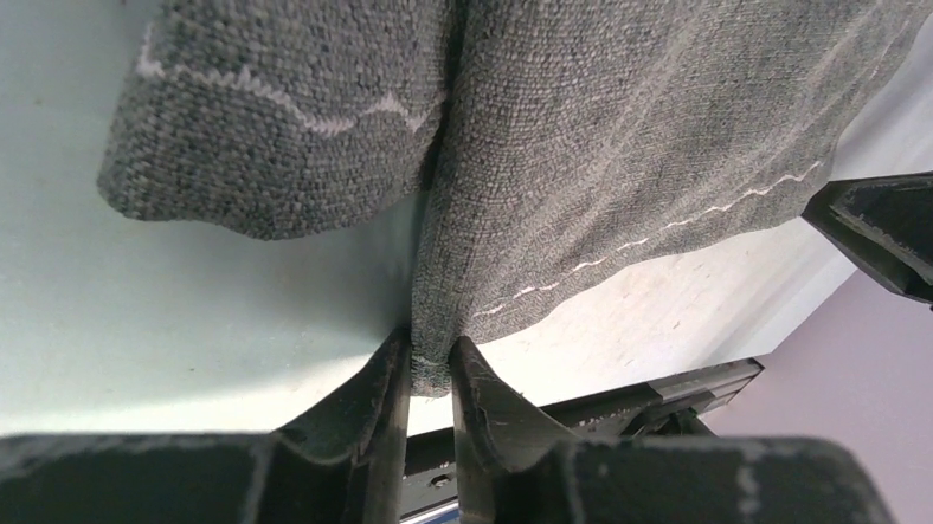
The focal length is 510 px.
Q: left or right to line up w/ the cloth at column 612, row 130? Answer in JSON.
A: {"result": "right"}
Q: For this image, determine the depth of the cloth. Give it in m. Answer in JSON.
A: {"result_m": 0.119}
